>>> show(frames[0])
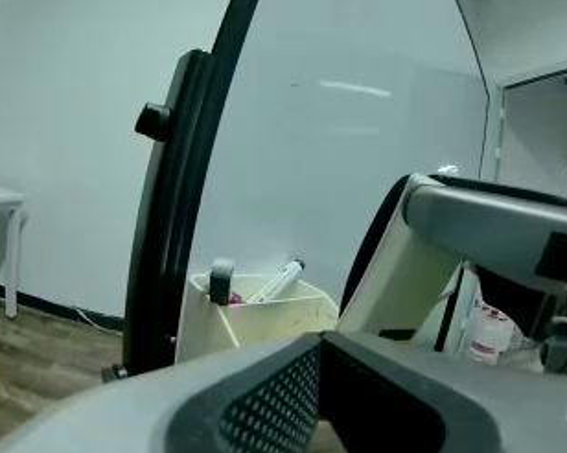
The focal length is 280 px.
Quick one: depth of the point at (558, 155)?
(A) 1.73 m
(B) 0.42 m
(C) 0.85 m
A
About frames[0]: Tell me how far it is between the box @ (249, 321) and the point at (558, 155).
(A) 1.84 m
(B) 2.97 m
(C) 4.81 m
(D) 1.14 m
B
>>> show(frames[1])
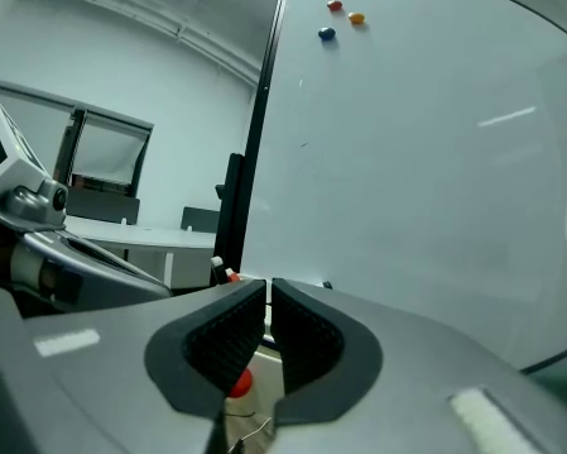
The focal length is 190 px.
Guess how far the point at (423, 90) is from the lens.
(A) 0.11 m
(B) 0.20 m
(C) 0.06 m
B
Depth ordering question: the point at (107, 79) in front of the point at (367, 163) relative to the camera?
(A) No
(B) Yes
A
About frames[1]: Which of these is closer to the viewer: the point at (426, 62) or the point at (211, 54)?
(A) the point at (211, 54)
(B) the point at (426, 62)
B
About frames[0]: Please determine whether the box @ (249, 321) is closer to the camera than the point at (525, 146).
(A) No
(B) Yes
B
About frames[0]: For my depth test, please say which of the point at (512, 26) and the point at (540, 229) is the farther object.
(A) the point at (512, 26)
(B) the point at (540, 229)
A
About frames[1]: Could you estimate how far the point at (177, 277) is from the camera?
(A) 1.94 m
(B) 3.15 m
A
